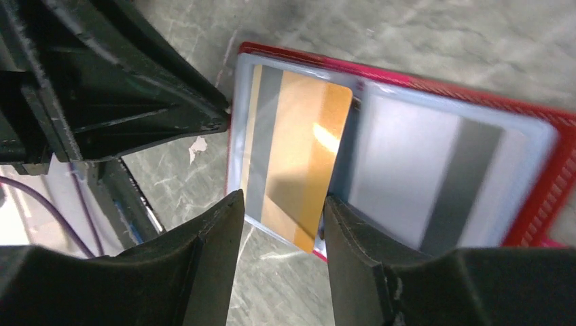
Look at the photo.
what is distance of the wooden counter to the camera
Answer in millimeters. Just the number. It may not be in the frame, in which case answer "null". null
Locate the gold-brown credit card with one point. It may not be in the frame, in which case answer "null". <299, 157>
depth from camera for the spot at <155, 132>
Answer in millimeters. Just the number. 167
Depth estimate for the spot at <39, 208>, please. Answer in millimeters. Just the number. 638
